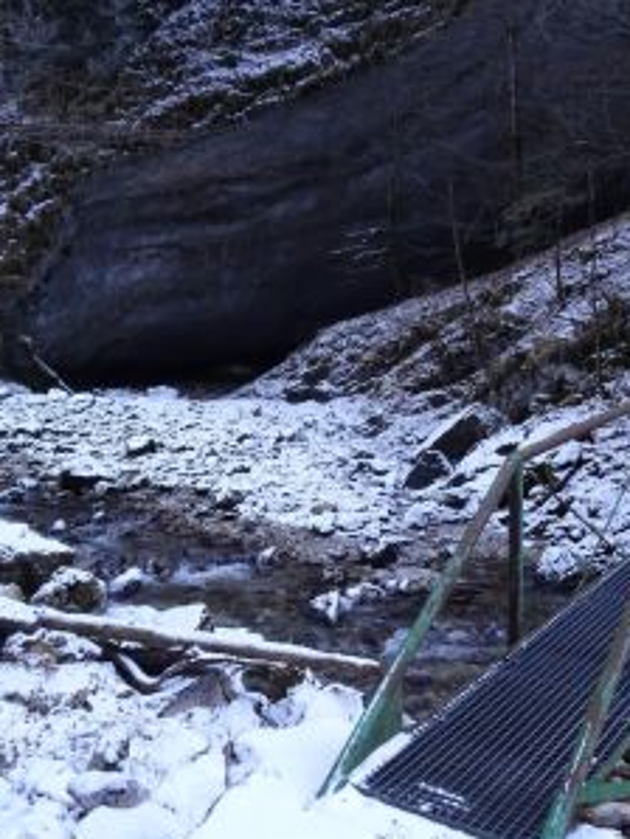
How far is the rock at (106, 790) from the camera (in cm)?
485.9
